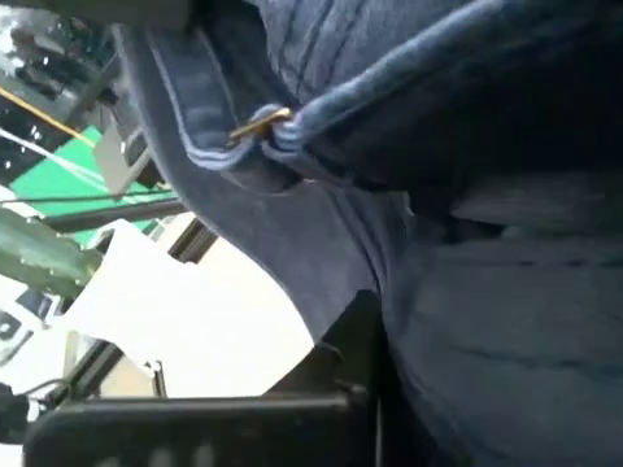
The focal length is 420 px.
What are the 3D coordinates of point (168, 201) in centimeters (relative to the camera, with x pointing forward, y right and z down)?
(60.2, -19.7, -4.4)

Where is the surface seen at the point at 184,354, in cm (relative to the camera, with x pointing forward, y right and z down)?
(55.0, -15.9, 15.4)

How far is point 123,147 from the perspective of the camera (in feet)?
3.382

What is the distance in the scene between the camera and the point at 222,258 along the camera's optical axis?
1.984 feet

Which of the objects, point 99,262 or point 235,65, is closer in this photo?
point 235,65

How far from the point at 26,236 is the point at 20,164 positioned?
2.864m

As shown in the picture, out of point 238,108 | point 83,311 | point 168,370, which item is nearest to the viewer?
point 238,108

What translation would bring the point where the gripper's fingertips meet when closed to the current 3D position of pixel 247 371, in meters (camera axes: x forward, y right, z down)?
(0.340, -0.087, 0.126)

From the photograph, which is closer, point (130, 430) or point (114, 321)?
point (130, 430)

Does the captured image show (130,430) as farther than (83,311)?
No

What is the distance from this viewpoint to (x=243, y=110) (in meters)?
0.116

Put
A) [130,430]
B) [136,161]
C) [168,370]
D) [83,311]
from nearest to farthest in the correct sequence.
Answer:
[130,430]
[83,311]
[168,370]
[136,161]

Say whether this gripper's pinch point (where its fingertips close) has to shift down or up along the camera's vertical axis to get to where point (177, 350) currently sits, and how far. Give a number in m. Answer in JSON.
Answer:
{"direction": "down", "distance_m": 0.133}

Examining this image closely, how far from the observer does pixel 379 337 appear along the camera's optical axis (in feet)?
0.263

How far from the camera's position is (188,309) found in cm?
54.3

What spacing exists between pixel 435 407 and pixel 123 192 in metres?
1.005

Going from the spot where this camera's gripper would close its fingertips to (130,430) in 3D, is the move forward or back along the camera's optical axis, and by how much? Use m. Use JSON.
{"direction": "back", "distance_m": 0.071}

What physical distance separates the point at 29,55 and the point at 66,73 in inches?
7.57

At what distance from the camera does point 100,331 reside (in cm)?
50.4

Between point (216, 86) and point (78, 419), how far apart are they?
100mm

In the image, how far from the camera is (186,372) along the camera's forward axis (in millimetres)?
528

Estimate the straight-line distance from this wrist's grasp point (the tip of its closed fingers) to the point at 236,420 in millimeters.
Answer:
77

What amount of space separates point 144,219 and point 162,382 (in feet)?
0.711

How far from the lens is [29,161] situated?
2.846 metres

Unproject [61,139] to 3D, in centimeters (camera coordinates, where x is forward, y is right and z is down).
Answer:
(283.4, -159.0, -60.3)

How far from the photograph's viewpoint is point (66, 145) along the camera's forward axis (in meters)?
2.853
